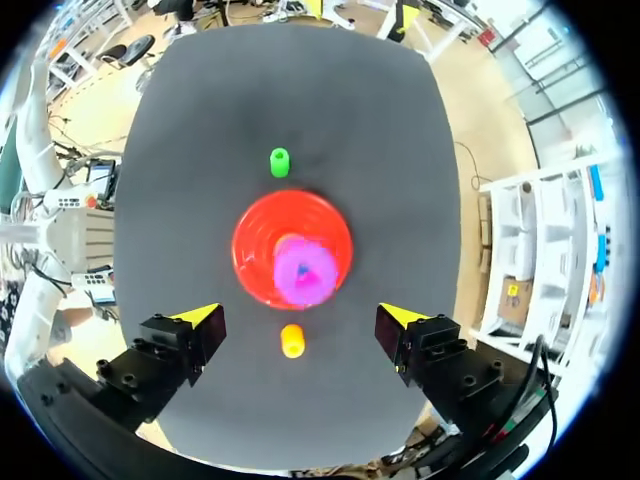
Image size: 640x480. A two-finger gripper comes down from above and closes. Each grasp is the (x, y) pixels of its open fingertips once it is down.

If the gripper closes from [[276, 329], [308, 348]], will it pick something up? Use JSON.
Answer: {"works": true}

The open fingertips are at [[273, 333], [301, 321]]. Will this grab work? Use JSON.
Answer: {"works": false, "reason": "slips"}

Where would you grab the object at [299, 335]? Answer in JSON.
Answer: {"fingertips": [[275, 339], [310, 338]]}

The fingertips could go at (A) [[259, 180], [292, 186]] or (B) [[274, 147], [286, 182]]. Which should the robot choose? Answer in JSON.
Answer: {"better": "B", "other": "misses"}

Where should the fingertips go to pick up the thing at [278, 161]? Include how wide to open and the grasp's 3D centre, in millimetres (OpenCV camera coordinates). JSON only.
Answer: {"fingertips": [[263, 167], [295, 163]], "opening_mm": 45, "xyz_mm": [-40, -97, 288]}

